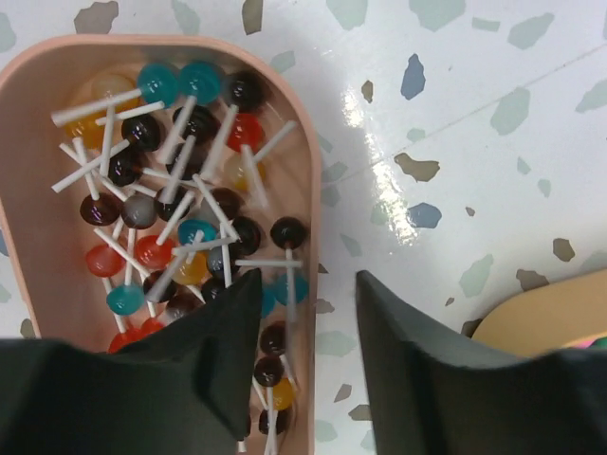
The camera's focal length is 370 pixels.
Must the end effector translate rightward to align with the pink tray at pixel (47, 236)?
No.
